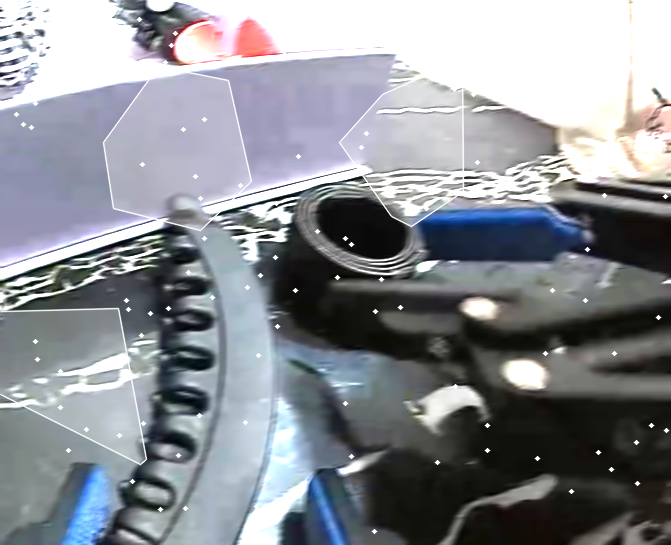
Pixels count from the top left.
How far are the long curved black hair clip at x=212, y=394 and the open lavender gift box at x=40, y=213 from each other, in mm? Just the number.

76

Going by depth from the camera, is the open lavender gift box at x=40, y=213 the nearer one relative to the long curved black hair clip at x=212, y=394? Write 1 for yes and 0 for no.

0

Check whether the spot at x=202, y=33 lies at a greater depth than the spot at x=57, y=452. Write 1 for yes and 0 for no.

1

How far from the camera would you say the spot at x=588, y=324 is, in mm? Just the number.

104

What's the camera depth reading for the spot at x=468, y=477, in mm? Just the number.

148

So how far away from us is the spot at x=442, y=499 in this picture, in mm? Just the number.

141

